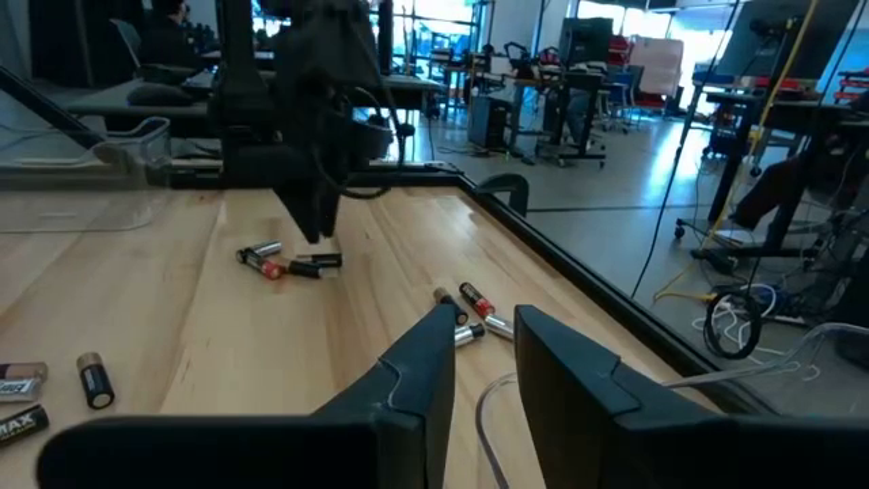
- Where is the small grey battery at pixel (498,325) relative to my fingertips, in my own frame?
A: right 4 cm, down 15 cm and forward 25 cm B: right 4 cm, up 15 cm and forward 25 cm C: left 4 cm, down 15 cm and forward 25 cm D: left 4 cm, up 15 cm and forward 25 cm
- A: right 4 cm, down 15 cm and forward 25 cm
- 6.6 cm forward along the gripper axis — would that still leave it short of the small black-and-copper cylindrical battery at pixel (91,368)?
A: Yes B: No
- A: Yes
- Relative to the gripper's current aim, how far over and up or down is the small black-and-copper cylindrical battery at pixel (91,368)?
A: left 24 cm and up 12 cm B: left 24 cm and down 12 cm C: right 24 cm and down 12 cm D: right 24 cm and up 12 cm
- B: left 24 cm and down 12 cm
